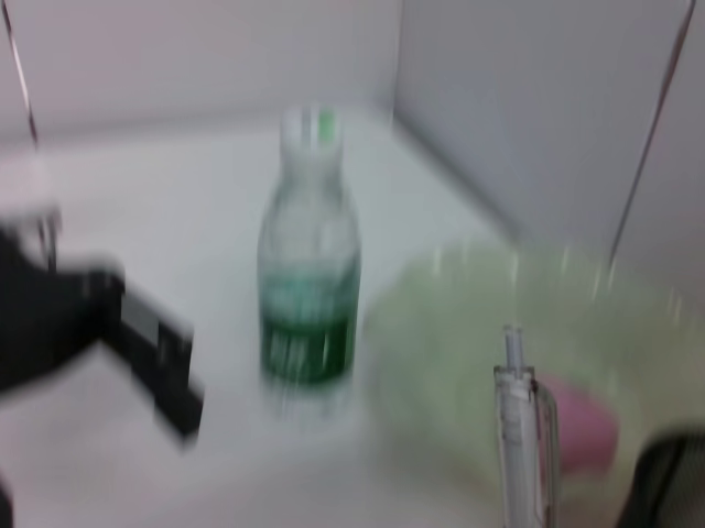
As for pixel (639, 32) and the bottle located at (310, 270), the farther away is pixel (639, 32).
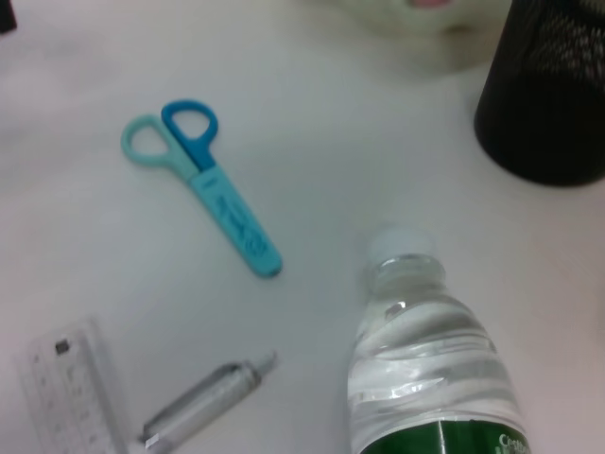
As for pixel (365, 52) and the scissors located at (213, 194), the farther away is pixel (365, 52).
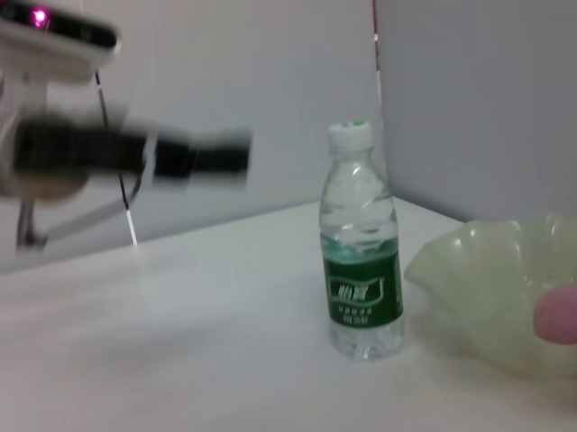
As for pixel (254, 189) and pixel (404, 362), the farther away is pixel (254, 189).
